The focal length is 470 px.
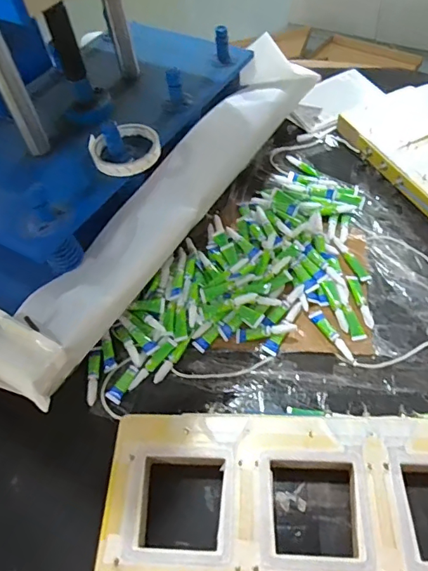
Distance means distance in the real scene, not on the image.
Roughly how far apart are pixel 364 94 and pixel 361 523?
0.736 meters

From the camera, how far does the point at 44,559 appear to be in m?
0.518

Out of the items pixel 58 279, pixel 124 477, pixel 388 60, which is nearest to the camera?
pixel 124 477

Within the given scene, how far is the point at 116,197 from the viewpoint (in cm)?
61.5

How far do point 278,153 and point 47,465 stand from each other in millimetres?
609

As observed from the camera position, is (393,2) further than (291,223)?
Yes

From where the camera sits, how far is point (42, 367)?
0.533 metres

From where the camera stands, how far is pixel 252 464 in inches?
19.94

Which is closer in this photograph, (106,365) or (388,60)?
(106,365)

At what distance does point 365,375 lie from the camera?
0.590 metres

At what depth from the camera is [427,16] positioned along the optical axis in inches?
81.91

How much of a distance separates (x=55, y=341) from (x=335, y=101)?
0.685 m

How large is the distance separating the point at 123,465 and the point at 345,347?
30.4cm

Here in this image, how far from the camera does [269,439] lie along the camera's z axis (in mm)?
514

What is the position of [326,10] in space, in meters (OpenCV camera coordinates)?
(0.577, -1.405, 2.310)

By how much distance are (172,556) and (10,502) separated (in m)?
0.208

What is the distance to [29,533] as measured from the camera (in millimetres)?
534

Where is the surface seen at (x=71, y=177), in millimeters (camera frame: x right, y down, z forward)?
(-181, -137, 586)

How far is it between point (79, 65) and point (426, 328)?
23.39 inches

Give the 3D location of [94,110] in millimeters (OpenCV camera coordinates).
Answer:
(-166, -242, 635)

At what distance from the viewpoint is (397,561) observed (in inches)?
17.69

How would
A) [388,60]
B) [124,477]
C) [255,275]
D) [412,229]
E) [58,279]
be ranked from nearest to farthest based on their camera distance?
[124,477] < [58,279] < [255,275] < [412,229] < [388,60]

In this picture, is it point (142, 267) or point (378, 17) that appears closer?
point (142, 267)
